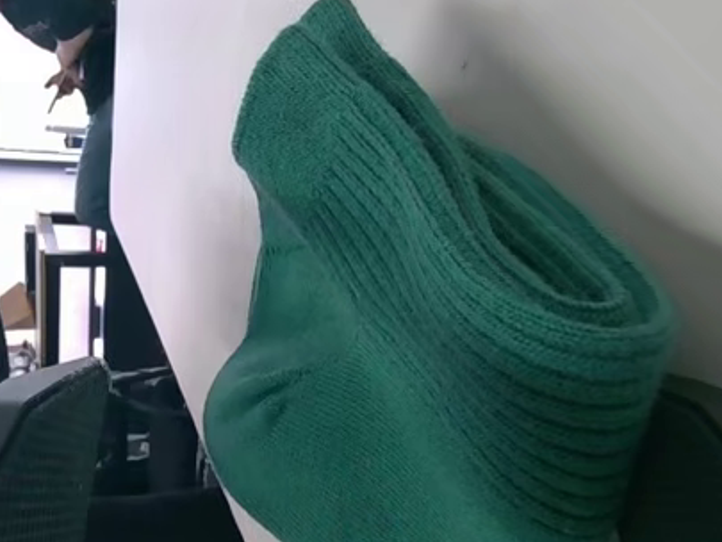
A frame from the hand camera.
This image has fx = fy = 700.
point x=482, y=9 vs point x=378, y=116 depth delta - 2.6 centimetres
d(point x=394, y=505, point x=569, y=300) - 6.5 centimetres
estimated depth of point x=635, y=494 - 8.5 centimetres
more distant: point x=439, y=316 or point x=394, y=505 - point x=394, y=505
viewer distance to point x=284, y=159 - 12.0 centimetres
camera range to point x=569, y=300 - 8.3 centimetres
